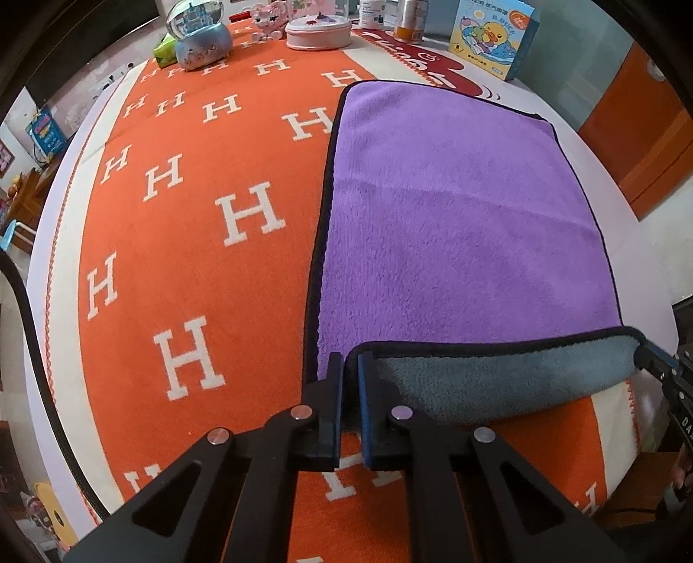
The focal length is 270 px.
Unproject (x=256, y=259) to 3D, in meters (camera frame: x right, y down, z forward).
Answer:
(-0.057, -0.022, 0.166)

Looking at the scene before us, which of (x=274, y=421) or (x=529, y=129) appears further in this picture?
(x=529, y=129)

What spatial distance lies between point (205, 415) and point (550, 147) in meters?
0.436

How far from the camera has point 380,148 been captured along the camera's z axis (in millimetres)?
191

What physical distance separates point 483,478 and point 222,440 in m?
0.069

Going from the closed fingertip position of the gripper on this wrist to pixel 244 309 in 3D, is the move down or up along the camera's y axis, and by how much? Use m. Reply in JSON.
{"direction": "up", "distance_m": 0.025}

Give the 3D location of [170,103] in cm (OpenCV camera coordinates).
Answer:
(-24.4, -26.7, 24.0)

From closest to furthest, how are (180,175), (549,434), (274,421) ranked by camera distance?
(274,421) < (549,434) < (180,175)

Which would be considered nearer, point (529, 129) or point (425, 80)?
point (529, 129)

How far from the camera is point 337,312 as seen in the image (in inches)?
5.91

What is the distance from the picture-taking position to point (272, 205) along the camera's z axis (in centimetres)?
17.9

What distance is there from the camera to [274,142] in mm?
201

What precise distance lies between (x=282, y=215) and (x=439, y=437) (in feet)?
0.534

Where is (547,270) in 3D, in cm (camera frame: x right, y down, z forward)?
(15.7, -1.8, 16.3)

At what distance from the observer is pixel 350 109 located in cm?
20.9

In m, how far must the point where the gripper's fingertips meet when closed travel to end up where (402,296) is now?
0.052

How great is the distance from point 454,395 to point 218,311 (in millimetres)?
145

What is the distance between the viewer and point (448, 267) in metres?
0.160

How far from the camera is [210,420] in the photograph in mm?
133

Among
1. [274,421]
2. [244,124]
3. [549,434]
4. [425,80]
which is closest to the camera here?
[274,421]

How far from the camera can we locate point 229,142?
0.667 ft

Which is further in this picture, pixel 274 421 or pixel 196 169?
pixel 196 169

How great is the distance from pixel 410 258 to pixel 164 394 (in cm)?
18.3

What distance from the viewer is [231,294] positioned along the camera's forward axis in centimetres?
15.8

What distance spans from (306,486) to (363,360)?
0.089 m

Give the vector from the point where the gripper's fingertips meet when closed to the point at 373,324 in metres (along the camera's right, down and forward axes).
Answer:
(0.016, -0.017, 0.017)

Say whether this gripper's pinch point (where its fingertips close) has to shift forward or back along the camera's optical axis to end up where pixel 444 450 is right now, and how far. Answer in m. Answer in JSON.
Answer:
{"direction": "back", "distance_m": 0.073}
